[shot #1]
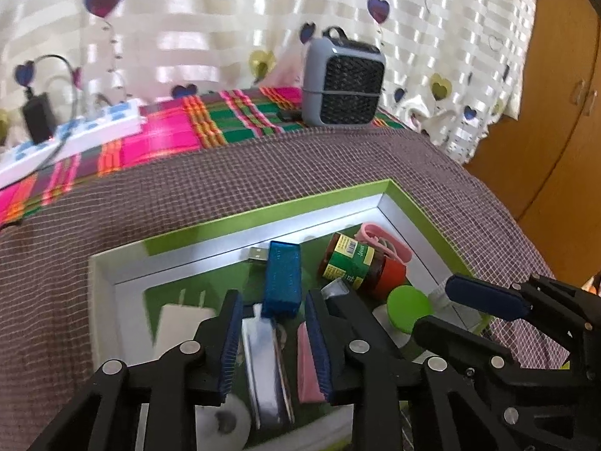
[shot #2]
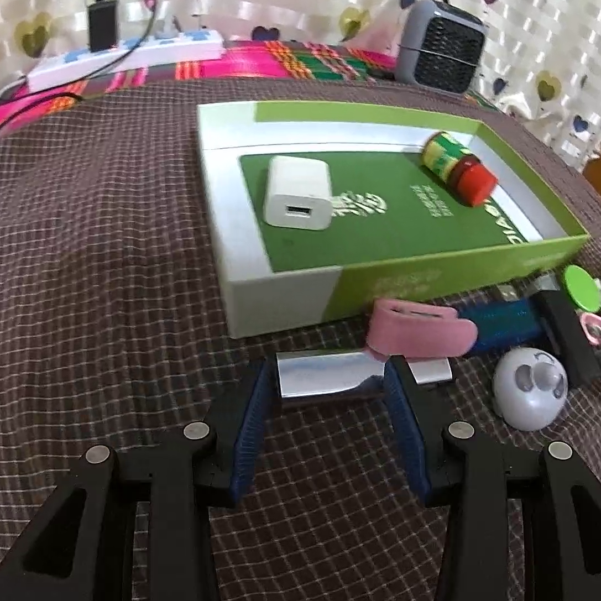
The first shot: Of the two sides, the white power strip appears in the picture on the left.
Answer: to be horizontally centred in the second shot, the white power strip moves right.
